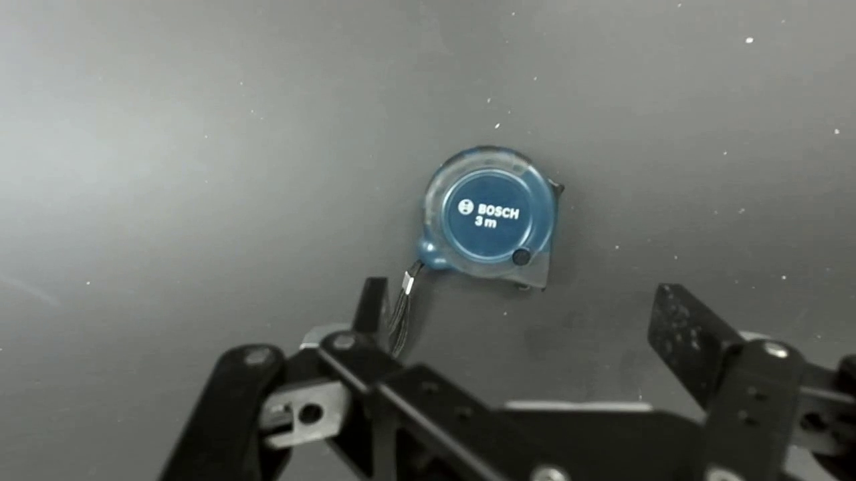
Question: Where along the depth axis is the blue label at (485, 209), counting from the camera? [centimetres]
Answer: 21.9 centimetres

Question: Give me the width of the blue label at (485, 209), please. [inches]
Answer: 1.5 inches

